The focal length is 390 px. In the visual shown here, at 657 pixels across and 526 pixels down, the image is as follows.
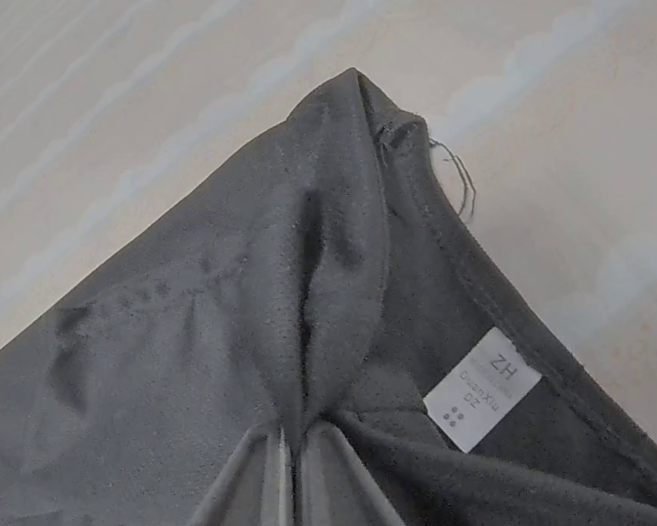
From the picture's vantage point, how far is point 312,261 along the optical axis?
0.12m

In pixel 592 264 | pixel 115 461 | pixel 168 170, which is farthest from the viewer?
pixel 168 170

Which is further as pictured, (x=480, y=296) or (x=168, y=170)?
(x=168, y=170)

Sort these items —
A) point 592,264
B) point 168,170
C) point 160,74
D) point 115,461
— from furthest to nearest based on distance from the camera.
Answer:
1. point 160,74
2. point 168,170
3. point 115,461
4. point 592,264

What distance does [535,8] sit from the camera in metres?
0.13

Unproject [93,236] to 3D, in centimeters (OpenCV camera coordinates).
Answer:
(-11.5, -1.2, 17.3)

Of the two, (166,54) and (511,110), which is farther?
(166,54)

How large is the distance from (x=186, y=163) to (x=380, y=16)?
110 mm

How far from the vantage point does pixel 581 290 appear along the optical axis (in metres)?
0.11

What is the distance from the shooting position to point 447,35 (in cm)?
14.2

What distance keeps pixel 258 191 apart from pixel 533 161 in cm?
9.6

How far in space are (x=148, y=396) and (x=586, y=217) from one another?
0.16 metres

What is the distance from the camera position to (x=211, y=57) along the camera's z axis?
181 mm

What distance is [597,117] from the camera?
0.12 meters

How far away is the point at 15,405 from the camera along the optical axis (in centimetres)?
15.1

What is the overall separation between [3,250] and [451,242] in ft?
0.83

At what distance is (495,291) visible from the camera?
11.2 centimetres

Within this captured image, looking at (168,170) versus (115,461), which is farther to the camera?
(168,170)

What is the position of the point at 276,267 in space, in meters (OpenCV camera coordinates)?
(-0.016, 0.002, 0.120)

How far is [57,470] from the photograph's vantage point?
0.14m

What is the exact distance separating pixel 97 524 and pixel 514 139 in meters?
0.21

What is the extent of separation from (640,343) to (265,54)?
18.6 cm

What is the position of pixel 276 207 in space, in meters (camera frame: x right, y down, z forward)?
(-0.017, -0.019, 0.130)
